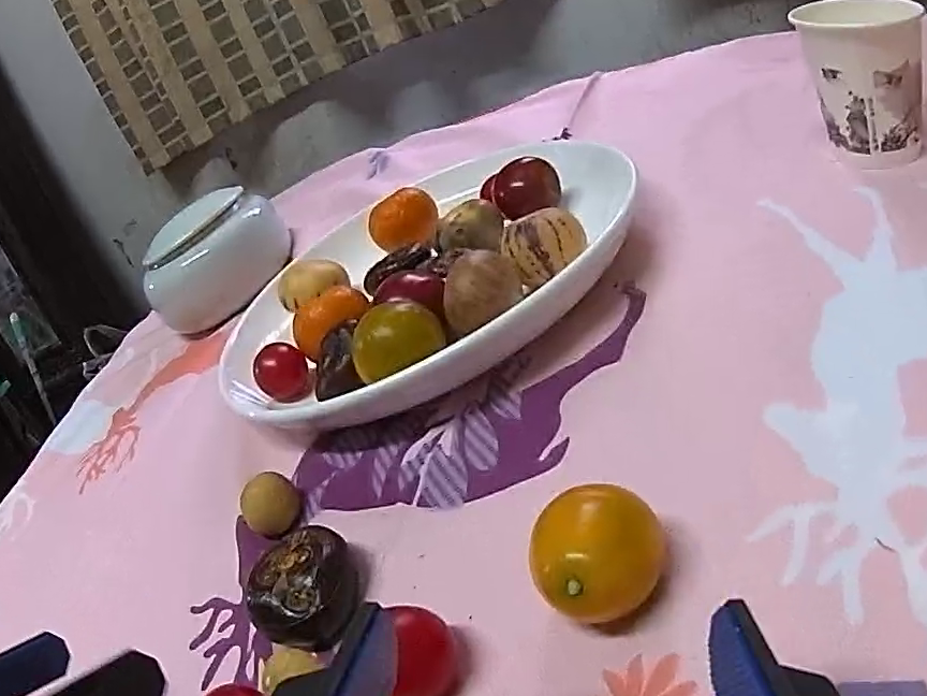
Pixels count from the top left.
(1) If the orange-yellow fruit located at (594, 553) and the red tomato located at (421, 661) swapped places, which one would move leftward in the picture, the red tomato located at (421, 661) or the orange-yellow fruit located at (594, 553)?
A. the red tomato B. the orange-yellow fruit
Solution: B
(2) If the orange-yellow fruit located at (594, 553) were turned to face away from the red tomato located at (421, 661), which way would it face in the image, left or right?
A. right B. left
Solution: A
